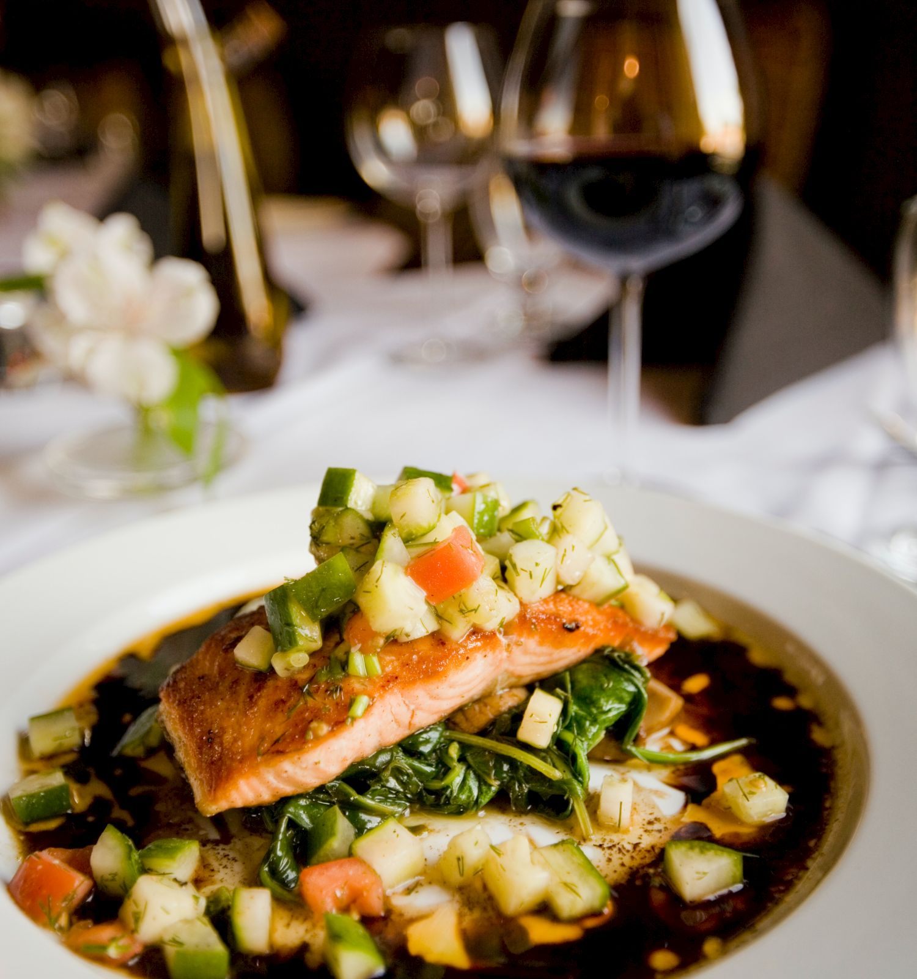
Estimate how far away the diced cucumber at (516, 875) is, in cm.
46.0
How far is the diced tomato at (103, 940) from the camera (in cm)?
44.5
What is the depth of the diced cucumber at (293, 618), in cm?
48.7
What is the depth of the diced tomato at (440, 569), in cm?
48.9
